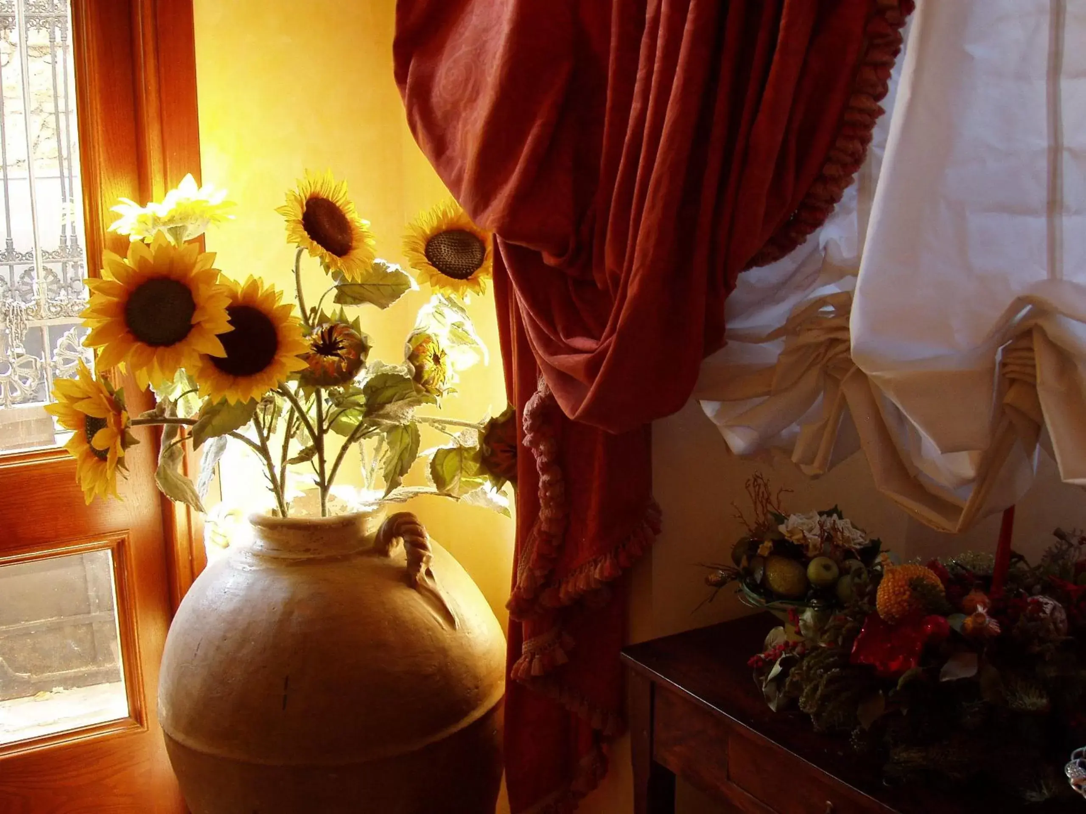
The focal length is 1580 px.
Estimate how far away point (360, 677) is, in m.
2.271
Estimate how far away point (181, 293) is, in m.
2.119
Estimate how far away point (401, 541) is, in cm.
245.3
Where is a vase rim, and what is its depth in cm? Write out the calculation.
Location: (312, 535)
Endpoints: (251, 541), (376, 530)
Span in pixels = √((376 − 251)² + (541 − 530)²) = 125 px
Physical span ≈ 18.8 cm
Depth = focal length × physical span ÷ span in pixels = 1580 × 18.8 ÷ 125 = 237.6 cm
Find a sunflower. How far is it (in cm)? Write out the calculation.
Location: (155, 309)
Endpoints: (98, 356), (215, 268)
Span in pixels = √((215 − 98)² + (356 − 268)²) = 146 px
Physical span ≈ 19.6 cm
Depth = focal length × physical span ÷ span in pixels = 1580 × 19.6 ÷ 146 = 212.1 cm
